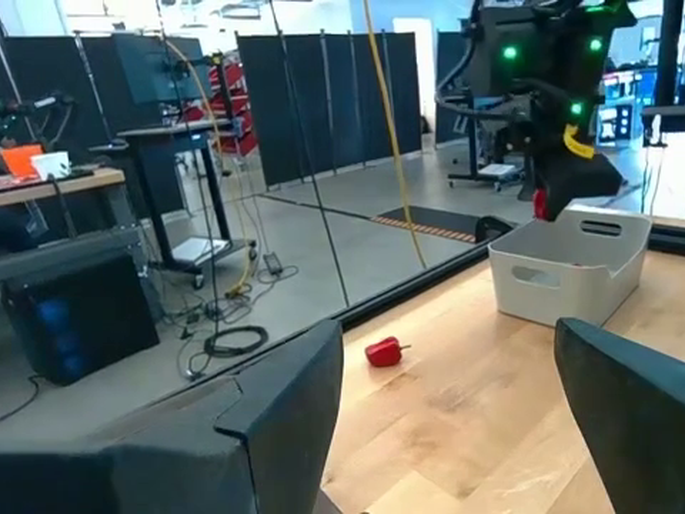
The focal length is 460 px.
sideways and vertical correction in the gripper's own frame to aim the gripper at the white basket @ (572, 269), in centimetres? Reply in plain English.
Go 16.3 cm right and 11.4 cm down.

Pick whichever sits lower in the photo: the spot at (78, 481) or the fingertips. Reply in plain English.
In the photo, the spot at (78, 481) appears lower than the fingertips.

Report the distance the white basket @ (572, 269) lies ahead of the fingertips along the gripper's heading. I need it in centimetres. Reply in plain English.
About 35.0 cm, forward only.

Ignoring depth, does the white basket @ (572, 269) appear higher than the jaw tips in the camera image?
Yes.

